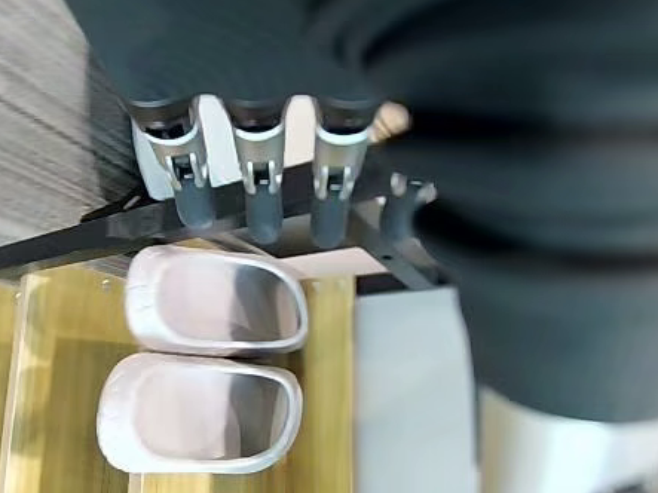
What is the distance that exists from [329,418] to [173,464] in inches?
8.28

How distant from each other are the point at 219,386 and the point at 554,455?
0.307 meters

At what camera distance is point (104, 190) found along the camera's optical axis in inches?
31.51

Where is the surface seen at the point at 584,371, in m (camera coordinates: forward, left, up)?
(0.066, -0.038, -0.019)

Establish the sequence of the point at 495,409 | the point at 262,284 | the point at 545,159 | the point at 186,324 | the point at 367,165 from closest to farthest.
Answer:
the point at 545,159 → the point at 495,409 → the point at 367,165 → the point at 186,324 → the point at 262,284

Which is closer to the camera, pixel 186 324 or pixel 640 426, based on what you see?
pixel 640 426

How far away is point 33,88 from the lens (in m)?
0.726

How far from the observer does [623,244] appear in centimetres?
6.4

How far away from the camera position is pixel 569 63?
0.176ft

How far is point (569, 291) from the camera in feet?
0.219

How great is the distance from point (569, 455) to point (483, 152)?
54 mm

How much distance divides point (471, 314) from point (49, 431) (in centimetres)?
47.2

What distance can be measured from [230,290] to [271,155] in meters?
0.242

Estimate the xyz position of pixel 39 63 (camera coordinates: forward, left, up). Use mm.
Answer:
(742, 439, 274)

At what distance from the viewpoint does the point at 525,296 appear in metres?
0.068

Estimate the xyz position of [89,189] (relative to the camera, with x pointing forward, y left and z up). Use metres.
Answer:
(0.779, 0.394, 0.091)

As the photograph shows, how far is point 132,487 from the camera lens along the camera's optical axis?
305 mm

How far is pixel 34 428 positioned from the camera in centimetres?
40.2

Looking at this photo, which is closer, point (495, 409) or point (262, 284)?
point (495, 409)

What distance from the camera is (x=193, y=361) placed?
0.326 meters

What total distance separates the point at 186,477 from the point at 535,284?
34.6 centimetres

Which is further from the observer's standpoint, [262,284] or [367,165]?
[262,284]

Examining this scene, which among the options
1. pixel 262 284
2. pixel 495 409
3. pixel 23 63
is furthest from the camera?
pixel 23 63
